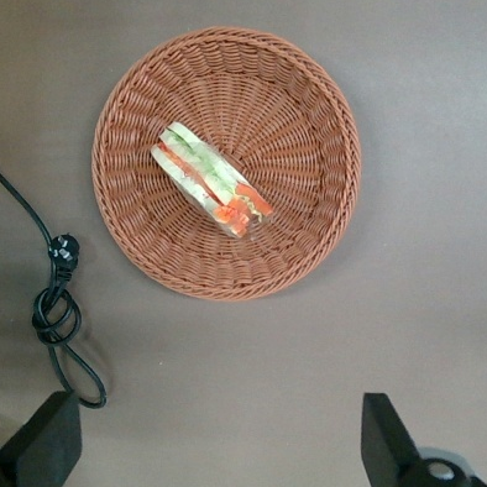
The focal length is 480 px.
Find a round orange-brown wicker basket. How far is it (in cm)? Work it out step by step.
Position in the image: (282, 93)
Edges: (226, 27), (226, 299)
Size in the image = 299 − 27 = 272 px
Real size ≈ 29.1 cm
Depth = focal length × real size / size in the image = 480 × 29.1 / 272 = 51.4 cm
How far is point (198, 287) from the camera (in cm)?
54.3
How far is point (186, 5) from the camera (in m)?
0.548
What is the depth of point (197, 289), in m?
0.542
